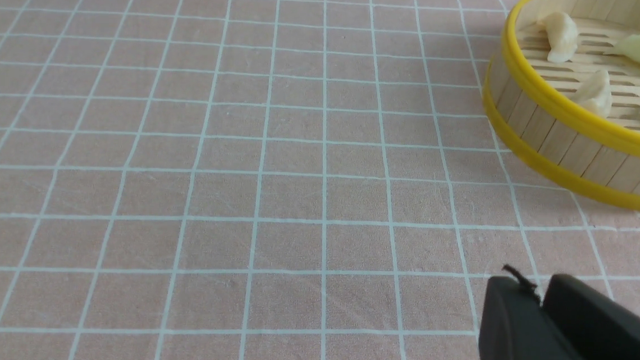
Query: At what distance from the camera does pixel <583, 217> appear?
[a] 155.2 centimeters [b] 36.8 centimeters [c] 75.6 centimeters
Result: [b] 36.8 centimeters
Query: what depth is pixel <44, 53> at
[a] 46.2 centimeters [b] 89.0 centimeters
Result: [a] 46.2 centimeters
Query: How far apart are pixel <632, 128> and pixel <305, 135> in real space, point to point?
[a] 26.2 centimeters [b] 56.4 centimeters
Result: [a] 26.2 centimeters
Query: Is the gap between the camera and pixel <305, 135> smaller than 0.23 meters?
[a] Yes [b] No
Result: [b] No
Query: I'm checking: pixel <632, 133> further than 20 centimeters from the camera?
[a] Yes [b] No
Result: [a] Yes
